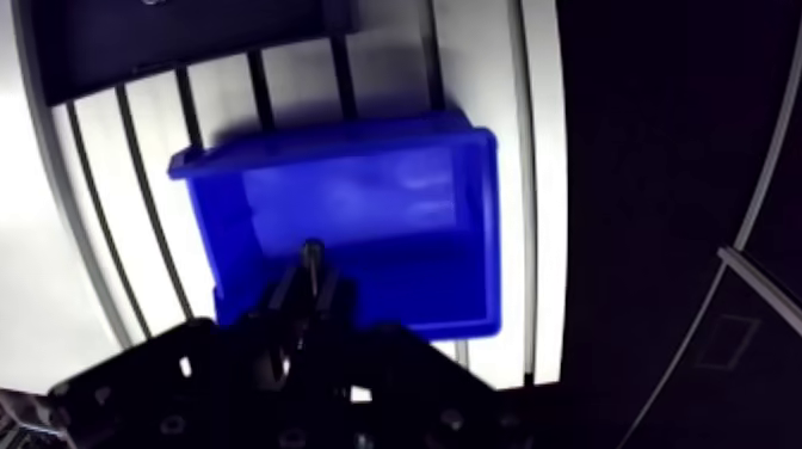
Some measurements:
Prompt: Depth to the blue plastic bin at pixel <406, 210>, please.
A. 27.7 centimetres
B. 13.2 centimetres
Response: A

